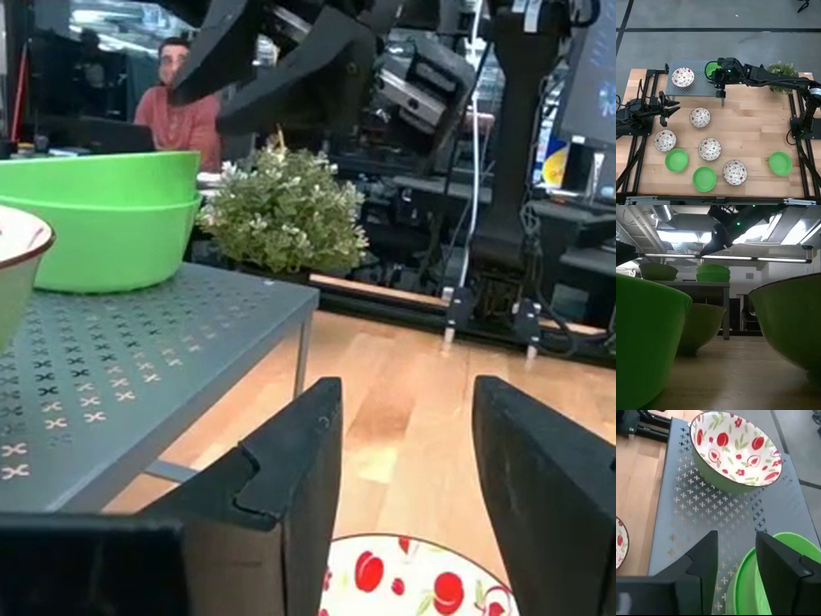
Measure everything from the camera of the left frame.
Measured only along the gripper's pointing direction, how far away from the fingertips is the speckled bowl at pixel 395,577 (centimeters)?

10.4 centimeters.

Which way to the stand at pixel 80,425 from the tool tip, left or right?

Left.

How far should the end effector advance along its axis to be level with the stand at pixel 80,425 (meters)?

0.060 meters.

